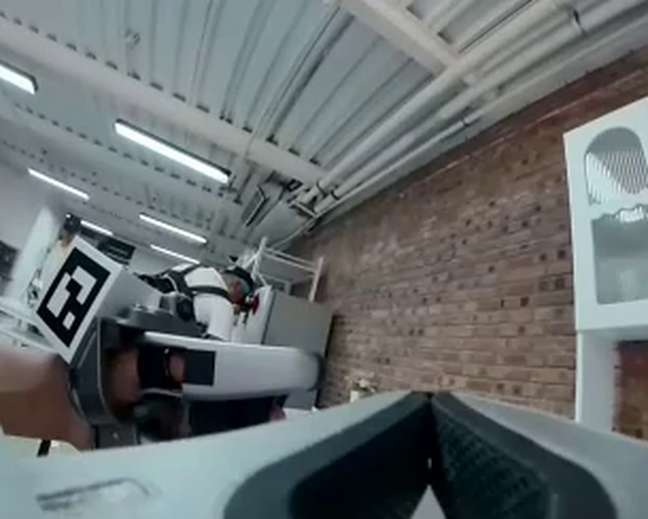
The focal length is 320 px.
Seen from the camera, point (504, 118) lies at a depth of 157 centimeters.
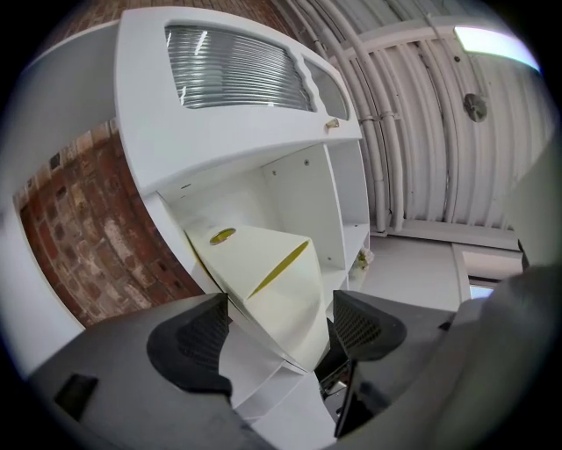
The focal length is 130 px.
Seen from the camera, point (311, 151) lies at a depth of 29 centimeters.
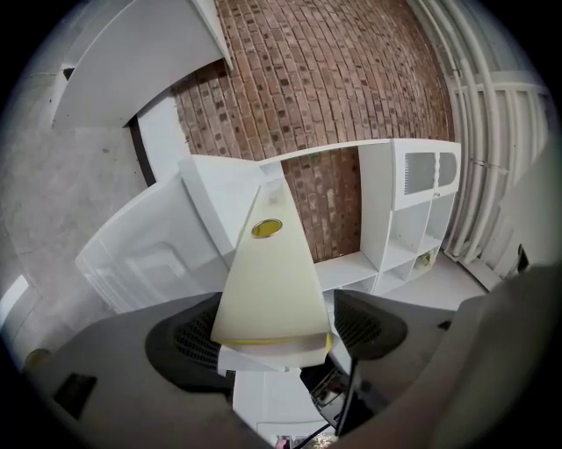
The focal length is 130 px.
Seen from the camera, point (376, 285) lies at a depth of 73 centimeters.
